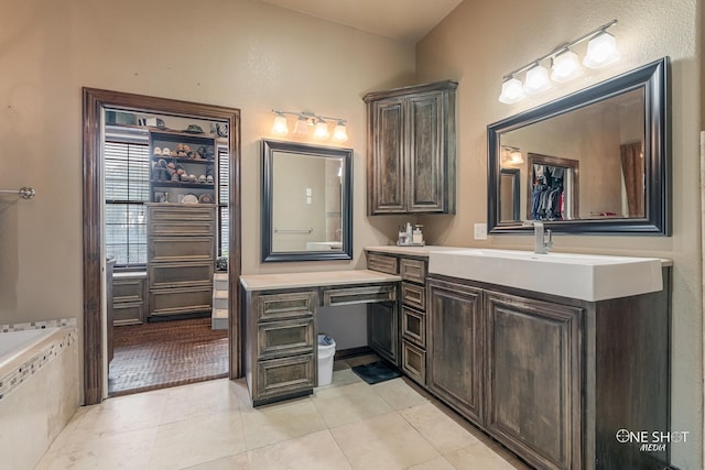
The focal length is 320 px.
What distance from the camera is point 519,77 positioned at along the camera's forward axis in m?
2.18

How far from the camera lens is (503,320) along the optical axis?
1.66 metres

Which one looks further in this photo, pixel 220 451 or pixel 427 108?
pixel 427 108

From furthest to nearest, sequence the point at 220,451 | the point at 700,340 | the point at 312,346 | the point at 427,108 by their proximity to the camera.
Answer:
the point at 427,108 > the point at 312,346 > the point at 220,451 > the point at 700,340

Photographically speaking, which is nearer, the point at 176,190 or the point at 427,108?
the point at 427,108

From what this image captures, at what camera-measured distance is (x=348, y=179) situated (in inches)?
115

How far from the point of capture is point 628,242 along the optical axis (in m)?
1.62

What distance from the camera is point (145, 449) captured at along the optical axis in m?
1.71

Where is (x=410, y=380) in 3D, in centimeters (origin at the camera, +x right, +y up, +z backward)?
(45, -114, -249)

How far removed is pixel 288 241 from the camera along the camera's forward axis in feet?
9.01

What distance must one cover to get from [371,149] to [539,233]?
165cm

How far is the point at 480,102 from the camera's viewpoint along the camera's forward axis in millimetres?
2488

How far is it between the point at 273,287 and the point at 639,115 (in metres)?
2.23

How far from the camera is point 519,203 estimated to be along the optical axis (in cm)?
220

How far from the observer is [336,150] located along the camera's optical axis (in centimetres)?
287

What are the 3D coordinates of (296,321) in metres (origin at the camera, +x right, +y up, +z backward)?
(-0.39, -0.60, -2.20)

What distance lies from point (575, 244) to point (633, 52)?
102 centimetres

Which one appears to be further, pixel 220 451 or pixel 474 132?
pixel 474 132

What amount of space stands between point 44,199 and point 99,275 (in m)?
0.58

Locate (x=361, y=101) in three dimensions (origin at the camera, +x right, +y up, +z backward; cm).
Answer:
(9, 126, -300)

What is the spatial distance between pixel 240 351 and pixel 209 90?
2074 millimetres

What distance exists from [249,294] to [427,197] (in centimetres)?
165

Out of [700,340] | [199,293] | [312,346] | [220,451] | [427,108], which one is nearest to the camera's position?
[700,340]
